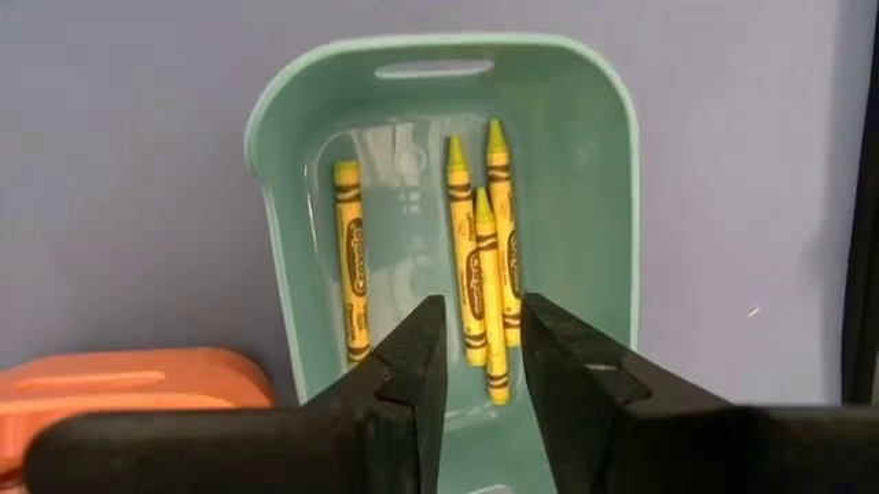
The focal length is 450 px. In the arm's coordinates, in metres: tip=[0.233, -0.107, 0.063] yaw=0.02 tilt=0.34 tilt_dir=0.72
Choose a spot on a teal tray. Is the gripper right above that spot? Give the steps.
Teal tray: at (275, 124)
Going straight down, the gripper lands at: (420, 273)
Offset right in the picture ≈ -0.047 m
Offset up in the picture ≈ 0.048 m
Picture right, in the arm's axes = (cos(yaw), sin(yaw)) = (cos(0.02), sin(0.02)) = (1.000, 0.020)
Picture up, in the arm's axes = (-sin(yaw), cos(yaw)) = (-0.020, 1.000)
Move = offset right × picture right + offset up × picture up = -0.047 × (1.000, 0.020) + 0.048 × (-0.020, 1.000) = (-0.048, 0.047) m
Target = tip + move = (0.233, -0.107) + (-0.048, 0.047) = (0.185, -0.060) m
Distance to move = √((-0.048)² + 0.047²) = 0.067 m
Lined up (within 0.02 m)? 0.067 ≥ 0.02, so no
